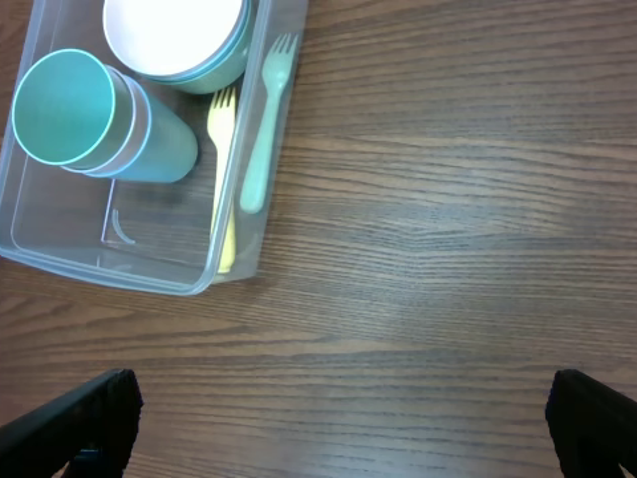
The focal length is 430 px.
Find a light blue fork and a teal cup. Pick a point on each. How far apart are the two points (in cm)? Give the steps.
Light blue fork: at (278, 68), depth ≈ 31.5 cm
Teal cup: at (70, 108), depth ≈ 30.6 cm
Gap across the image ≈ 15.1 cm
Depth gap = 31.5 - 30.6 = 0.9 cm
Straight-line distance = √(gap across the image² + depth gap²) = √(15.1² + 0.9²) = 15.1 cm
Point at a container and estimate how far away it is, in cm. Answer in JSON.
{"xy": [126, 237], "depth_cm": 39.5}
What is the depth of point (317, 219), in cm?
35.7
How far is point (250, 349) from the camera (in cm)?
35.9
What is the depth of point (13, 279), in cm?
42.0
